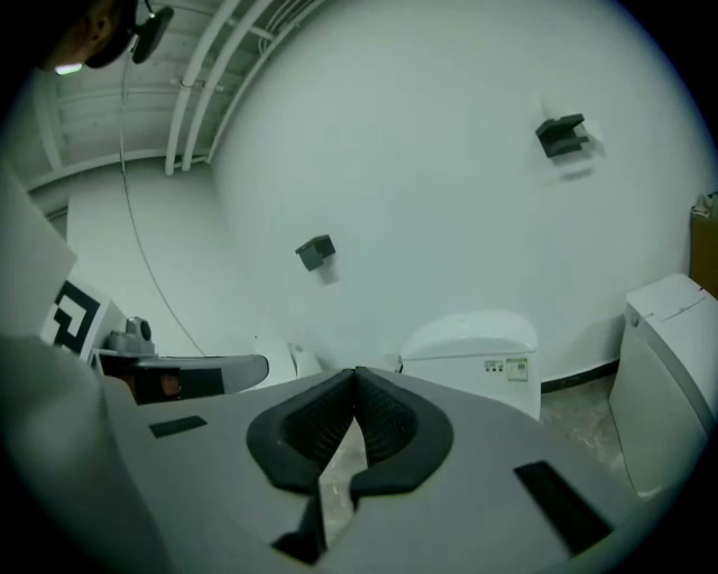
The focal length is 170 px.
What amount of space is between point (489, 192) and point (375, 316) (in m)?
0.729

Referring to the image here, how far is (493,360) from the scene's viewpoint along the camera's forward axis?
33.6 centimetres

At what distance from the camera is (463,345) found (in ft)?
1.262

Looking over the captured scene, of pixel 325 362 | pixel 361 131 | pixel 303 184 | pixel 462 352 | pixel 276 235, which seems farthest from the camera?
pixel 325 362

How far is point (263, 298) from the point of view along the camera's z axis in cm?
137.1

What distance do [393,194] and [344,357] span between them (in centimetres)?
99.3

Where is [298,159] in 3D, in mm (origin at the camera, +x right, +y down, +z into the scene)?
(-318, -684, 764)

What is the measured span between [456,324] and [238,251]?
67.58 inches

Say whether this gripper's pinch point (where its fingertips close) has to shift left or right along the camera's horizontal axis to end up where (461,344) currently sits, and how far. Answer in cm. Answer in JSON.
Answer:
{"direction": "right", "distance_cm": 27.4}

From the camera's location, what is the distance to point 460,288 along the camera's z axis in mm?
617

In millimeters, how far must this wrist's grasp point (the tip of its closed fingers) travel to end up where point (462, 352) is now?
411

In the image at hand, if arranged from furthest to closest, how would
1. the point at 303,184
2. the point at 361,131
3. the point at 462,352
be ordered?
1. the point at 303,184
2. the point at 361,131
3. the point at 462,352

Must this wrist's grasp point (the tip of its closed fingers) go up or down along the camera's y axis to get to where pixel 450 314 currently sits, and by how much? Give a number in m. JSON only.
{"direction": "down", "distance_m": 0.065}

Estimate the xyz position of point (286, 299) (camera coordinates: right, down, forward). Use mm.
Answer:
(-528, 97, 1203)

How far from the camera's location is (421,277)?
2.254 ft

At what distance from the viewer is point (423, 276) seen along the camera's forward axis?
0.682 metres

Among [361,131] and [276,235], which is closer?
[361,131]

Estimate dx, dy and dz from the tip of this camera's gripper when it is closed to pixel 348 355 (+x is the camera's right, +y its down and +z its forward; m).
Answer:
(-0.058, 0.404, 0.969)

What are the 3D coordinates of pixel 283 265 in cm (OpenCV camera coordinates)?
(-50.8, -14.7, 109.6)

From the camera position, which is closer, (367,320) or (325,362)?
(367,320)

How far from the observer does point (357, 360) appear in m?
1.049

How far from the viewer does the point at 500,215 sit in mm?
455

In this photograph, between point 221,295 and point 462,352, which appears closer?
point 462,352

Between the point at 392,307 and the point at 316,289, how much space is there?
46.8 cm

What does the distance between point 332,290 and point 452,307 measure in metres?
0.620

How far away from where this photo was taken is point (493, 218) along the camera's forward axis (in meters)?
0.473

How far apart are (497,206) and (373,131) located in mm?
561
